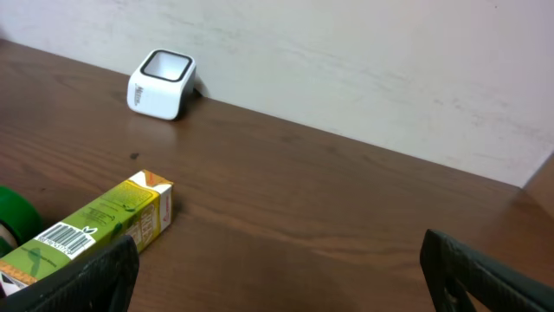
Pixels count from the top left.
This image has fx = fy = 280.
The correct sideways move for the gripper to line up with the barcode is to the left.
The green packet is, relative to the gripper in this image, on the left.
